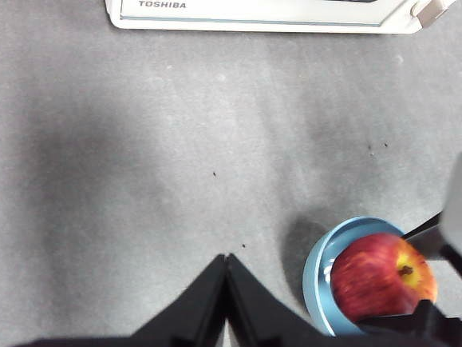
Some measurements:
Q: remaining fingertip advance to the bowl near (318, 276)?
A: 0.175 meters
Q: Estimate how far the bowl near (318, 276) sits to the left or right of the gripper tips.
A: 0.083 meters right
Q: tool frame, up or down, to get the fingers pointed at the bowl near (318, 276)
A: down
